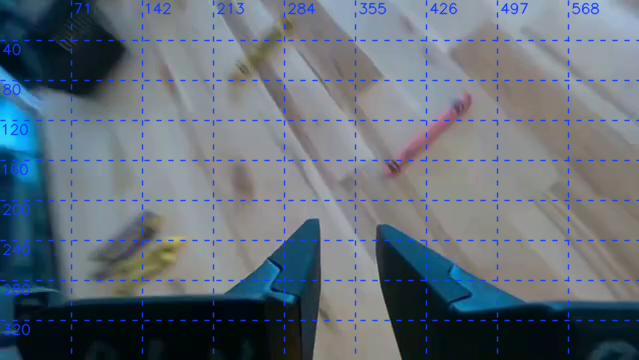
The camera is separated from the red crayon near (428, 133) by 23 cm.
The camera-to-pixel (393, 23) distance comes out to 27 cm.
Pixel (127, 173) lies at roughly 36 cm from the camera.
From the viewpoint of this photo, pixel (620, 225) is 18 cm away.
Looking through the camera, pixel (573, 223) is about 19 cm away.
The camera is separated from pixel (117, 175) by 37 cm.
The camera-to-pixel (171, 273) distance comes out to 30 cm.
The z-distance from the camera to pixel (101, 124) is 41 cm.
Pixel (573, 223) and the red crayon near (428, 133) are 10 cm apart.
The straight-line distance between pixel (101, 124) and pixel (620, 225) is 51 cm.
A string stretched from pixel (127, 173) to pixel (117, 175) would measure 2 cm.
